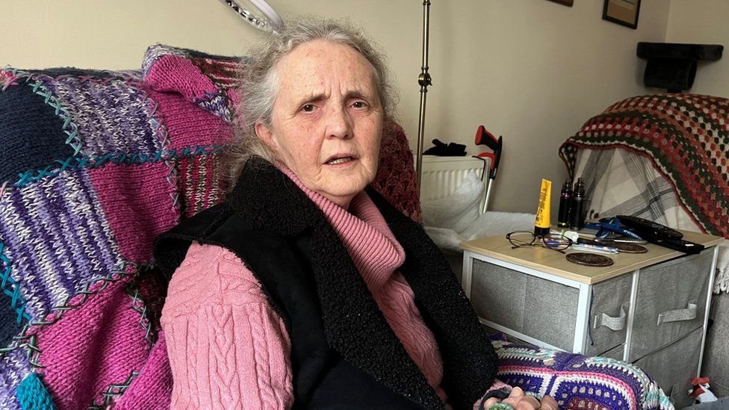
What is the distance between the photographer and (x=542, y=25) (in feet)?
7.79

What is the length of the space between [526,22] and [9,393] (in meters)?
2.28

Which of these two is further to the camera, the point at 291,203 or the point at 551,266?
the point at 551,266

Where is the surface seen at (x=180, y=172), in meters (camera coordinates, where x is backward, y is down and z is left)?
(-0.87, -0.06, 0.31)

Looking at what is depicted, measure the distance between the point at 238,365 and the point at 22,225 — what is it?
33 cm

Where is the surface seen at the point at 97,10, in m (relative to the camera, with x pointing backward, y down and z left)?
(-1.20, -0.45, 0.62)

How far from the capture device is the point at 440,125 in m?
2.05

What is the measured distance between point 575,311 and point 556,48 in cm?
167

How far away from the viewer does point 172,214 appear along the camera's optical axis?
0.86 meters

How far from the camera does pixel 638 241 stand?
1513 mm

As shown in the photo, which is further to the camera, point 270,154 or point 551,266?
point 551,266

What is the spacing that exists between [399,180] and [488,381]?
529 mm

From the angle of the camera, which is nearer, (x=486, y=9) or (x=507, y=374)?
(x=507, y=374)

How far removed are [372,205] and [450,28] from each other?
1.24 m

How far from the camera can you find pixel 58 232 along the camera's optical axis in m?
0.68

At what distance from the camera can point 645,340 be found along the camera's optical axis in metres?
1.42

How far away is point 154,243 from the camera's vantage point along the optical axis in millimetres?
769

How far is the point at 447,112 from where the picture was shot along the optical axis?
2.07m

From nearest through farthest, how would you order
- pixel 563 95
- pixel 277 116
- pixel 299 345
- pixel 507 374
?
pixel 299 345 < pixel 277 116 < pixel 507 374 < pixel 563 95

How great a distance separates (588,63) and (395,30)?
4.57ft

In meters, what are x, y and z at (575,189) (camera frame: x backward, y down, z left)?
(-1.69, -0.05, -0.69)

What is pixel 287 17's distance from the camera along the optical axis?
1.51 meters

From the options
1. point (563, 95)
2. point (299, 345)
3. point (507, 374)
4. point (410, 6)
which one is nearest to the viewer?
point (299, 345)
